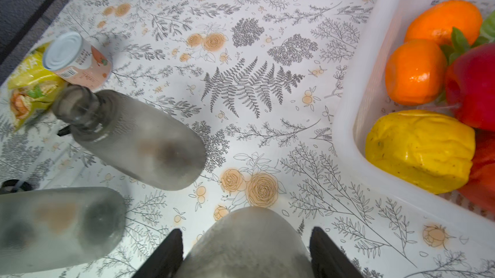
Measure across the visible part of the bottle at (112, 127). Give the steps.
Actual size ≈ 15.4 cm
Edges: (56, 99), (201, 171)
Size in pixels = sqrt((201 - 56)^2 + (171 - 99)^2) = 162 px
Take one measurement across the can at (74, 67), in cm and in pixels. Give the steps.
Actual size ≈ 6.9 cm
Edges: (65, 79), (91, 45)
Size in pixels = sqrt((91 - 65)^2 + (79 - 45)^2) = 43 px
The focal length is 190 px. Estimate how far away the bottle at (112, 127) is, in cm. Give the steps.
Depth = focal length * actual size / size in pixels = 190 * 15.4 / 162 = 18.1 cm
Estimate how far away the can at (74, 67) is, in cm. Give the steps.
Depth = focal length * actual size / size in pixels = 190 * 6.9 / 43 = 30.5 cm
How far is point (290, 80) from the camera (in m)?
0.284
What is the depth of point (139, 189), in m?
0.269
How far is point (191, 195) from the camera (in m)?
0.251
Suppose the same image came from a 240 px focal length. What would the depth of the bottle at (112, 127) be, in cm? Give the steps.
Depth = focal length * actual size / size in pixels = 240 * 15.4 / 162 = 22.8 cm
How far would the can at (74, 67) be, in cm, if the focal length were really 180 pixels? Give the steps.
Depth = focal length * actual size / size in pixels = 180 * 6.9 / 43 = 28.9 cm
